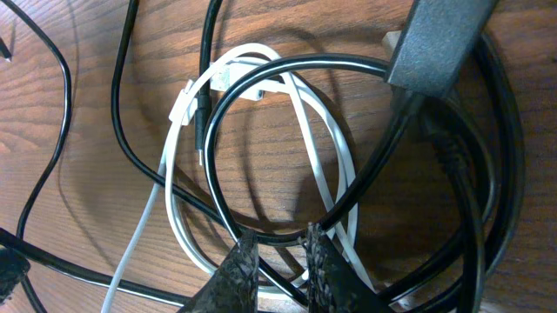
point <173, 35> compared to point <411, 262>, nearer - point <411, 262>
point <184, 243> compared to point <462, 294>, nearer - point <462, 294>
depth of point <368, 93> - 0.094 m
